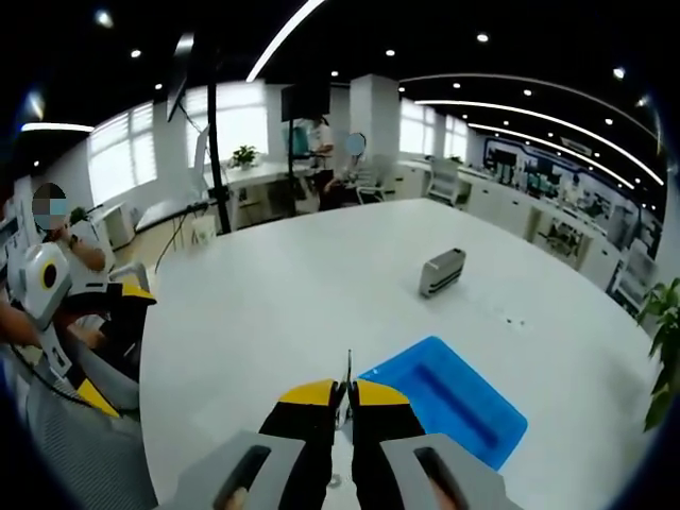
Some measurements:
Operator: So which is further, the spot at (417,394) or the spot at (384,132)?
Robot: The spot at (384,132).
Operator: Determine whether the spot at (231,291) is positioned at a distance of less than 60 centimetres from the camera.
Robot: Yes.
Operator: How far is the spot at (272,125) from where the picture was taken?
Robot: ~352.9 centimetres.
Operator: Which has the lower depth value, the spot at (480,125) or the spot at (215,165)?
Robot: The spot at (215,165).
